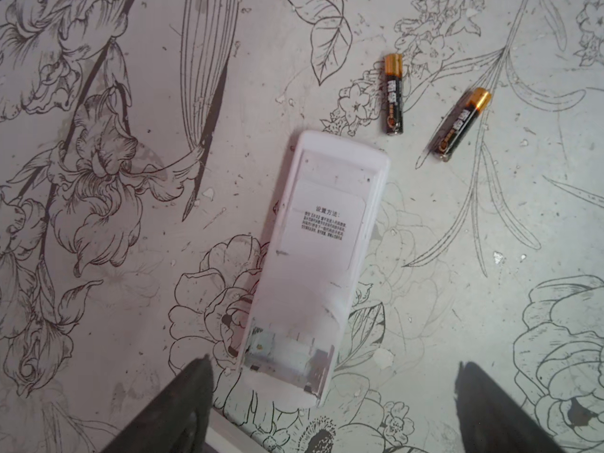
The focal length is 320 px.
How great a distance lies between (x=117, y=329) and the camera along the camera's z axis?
0.226 meters

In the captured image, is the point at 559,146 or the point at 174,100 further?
the point at 174,100

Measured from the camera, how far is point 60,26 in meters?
0.219

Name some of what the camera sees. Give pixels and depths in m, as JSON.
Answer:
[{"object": "white remote control", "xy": [319, 260], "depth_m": 0.182}]

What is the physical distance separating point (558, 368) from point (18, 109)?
375 mm

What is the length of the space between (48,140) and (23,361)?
140 millimetres

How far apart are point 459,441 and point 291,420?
102 millimetres

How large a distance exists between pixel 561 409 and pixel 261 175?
219mm

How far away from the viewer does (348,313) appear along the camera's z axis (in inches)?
7.14

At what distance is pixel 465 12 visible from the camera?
171 millimetres

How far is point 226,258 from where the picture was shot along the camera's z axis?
209 mm

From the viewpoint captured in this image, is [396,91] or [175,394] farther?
[396,91]

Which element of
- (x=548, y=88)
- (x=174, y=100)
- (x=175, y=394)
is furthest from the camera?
(x=174, y=100)

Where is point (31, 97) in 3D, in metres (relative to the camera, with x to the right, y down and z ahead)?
(-0.180, -0.082, 0.226)

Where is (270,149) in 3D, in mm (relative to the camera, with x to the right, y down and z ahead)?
(-19, -45, 199)

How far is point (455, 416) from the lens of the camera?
0.191 m

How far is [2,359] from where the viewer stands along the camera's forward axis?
9.58 inches

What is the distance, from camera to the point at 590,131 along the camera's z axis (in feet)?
0.539
